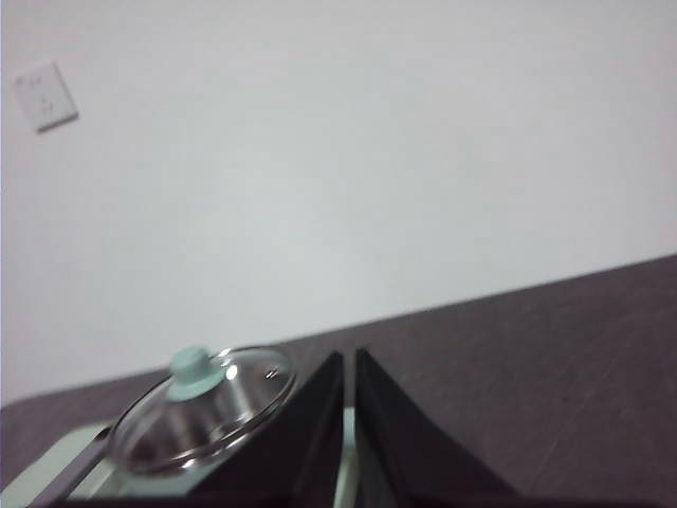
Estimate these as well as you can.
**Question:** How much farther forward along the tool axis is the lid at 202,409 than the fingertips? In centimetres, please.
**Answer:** 18.6 cm

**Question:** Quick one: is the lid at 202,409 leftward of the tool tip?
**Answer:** yes

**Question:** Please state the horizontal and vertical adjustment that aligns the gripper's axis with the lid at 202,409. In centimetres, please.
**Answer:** left by 10.8 cm, down by 16.6 cm

